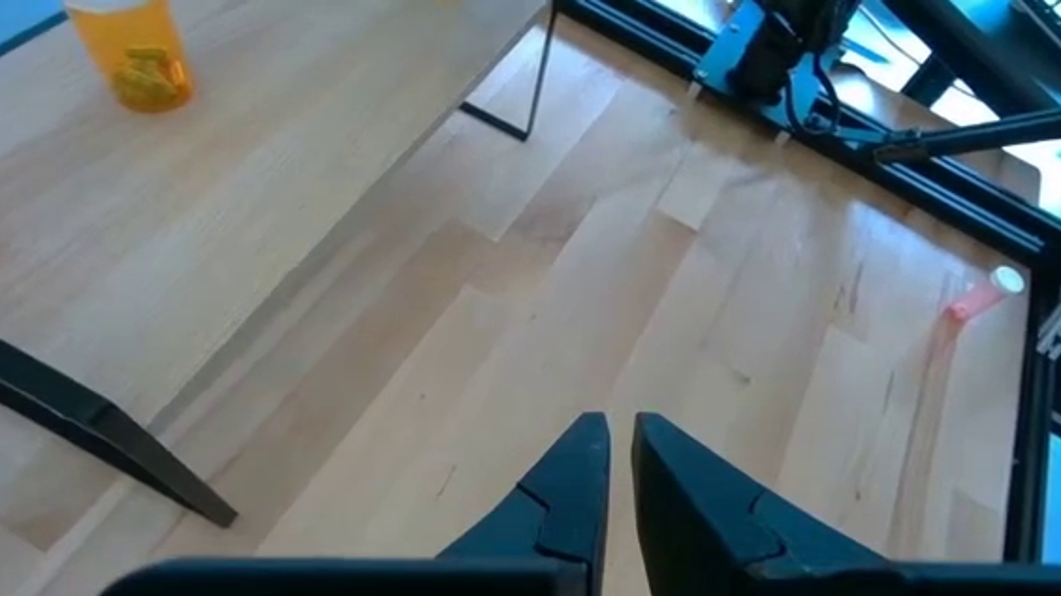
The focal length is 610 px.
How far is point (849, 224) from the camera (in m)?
0.61
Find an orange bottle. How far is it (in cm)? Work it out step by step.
Location: (126, 27)
Endpoints: (95, 62), (180, 36)
Size in pixels = √((180 - 95)² + (62 - 36)²) = 89 px
Actual size ≈ 4.0 cm
Distance from the camera = focal length × actual size / size in pixels = 610 × 4.0 / 89 = 27.4 cm
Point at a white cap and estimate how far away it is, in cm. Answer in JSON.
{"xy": [1009, 281], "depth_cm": 52.0}
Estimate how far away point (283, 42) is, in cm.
35.7
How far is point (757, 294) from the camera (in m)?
0.54
